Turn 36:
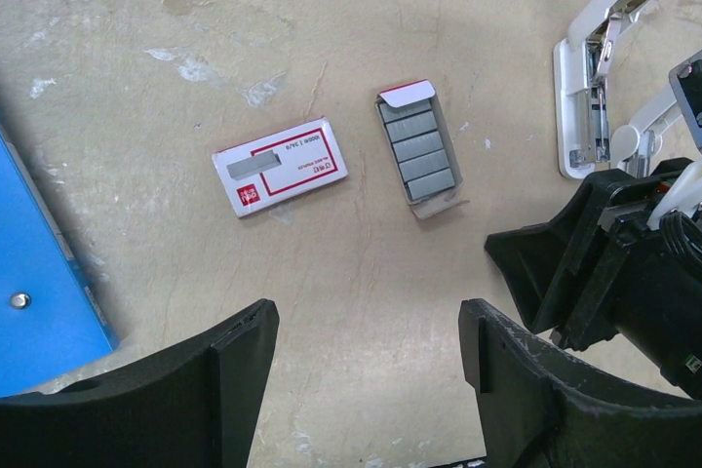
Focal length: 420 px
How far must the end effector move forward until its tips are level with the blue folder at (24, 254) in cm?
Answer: 4.4 cm
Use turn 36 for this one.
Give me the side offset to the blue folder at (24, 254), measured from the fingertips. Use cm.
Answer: 16.5 cm left
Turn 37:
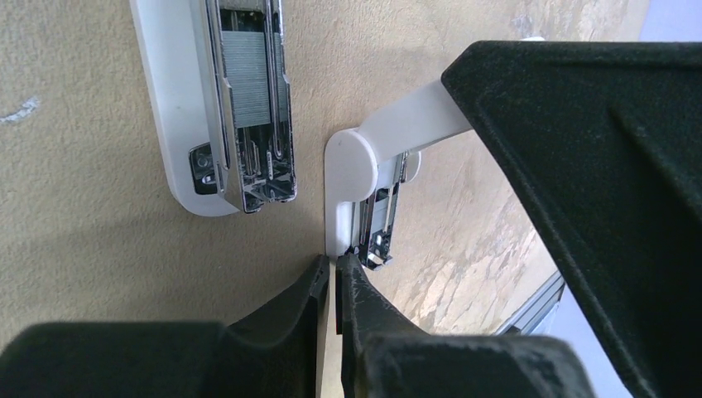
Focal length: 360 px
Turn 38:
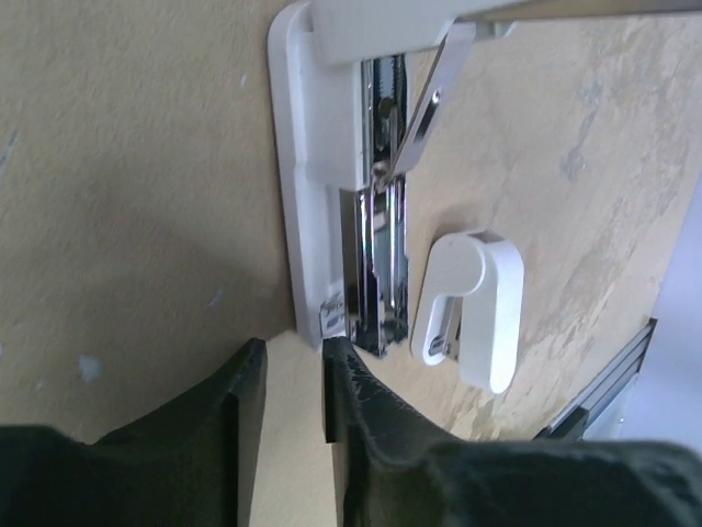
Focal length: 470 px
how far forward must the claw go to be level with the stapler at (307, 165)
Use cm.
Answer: 2.3 cm
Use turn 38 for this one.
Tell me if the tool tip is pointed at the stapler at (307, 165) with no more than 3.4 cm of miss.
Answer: no
